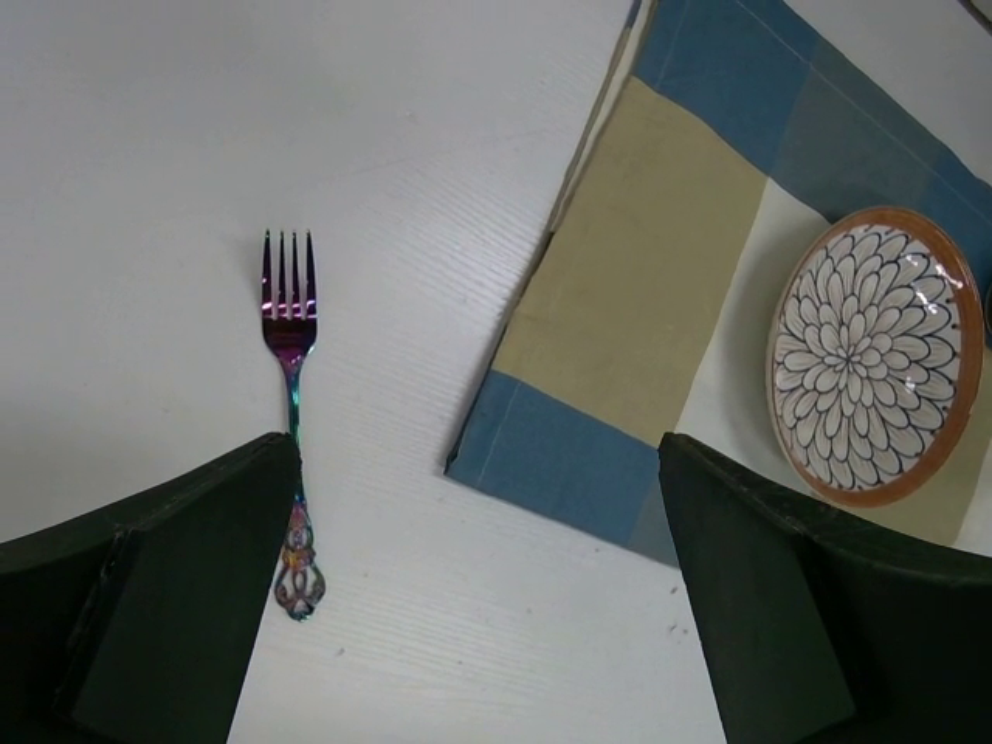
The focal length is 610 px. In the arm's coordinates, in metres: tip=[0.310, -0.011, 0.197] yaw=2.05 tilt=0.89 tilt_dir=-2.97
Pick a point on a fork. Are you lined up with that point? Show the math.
Fork: pixel (290, 326)
Where the gripper would land if it went straight down: (367, 394)
Offset right in the image ≈ -0.039 m
Offset up in the image ≈ 0.036 m
Image right, in the arm's axes = (cos(yaw), sin(yaw)) = (cos(2.05), sin(2.05)) = (-0.461, 0.887)
Image up, in the arm's axes = (-sin(yaw), cos(yaw)) = (-0.887, -0.461)
Move = offset right × image right + offset up × image up = -0.039 × (-0.461, 0.887) + 0.036 × (-0.887, -0.461) = (-0.014, -0.051) m
Target = tip + move = (0.310, -0.011) + (-0.014, -0.051) = (0.296, -0.062) m
Length of the move = √((-0.014)² + (-0.051)²) = 0.053 m
Lined up (within 0.02 m)? 0.053 ≥ 0.02, so no
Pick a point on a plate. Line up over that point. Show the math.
Plate: pixel (876, 329)
Where the gripper would land if it went straight down: (367, 394)
Offset right in the image ≈ 0.368 m
Offset up in the image ≈ 0.036 m
Image right, in the arm's axes = (cos(yaw), sin(yaw)) = (cos(2.05), sin(2.05)) = (-0.461, 0.887)
Image up, in the arm's axes = (-sin(yaw), cos(yaw)) = (-0.887, -0.461)
Move = offset right × image right + offset up × image up = 0.368 × (-0.461, 0.887) + 0.036 × (-0.887, -0.461) = (-0.202, 0.310) m
Target = tip + move = (0.310, -0.011) + (-0.202, 0.310) = (0.108, 0.299) m
Length of the move = √((-0.202)² + 0.310²) = 0.370 m
Lined up before moving (within 0.02 m)? 0.370 ≥ 0.02, so no
